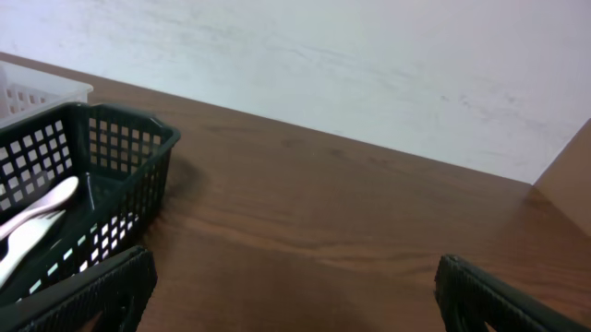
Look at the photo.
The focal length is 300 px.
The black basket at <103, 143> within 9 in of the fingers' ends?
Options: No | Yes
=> No
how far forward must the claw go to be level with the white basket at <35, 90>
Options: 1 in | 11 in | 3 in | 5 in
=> 11 in
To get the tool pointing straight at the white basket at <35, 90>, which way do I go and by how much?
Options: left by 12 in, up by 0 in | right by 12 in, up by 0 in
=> left by 12 in, up by 0 in
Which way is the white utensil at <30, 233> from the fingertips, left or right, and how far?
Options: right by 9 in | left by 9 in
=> left by 9 in
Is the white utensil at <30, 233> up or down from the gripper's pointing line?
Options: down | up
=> down
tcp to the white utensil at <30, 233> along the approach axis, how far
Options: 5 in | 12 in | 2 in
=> 5 in
